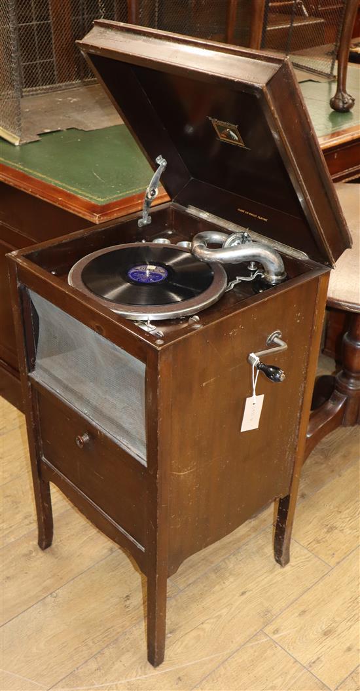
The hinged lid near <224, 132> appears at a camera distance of 1.88 m.
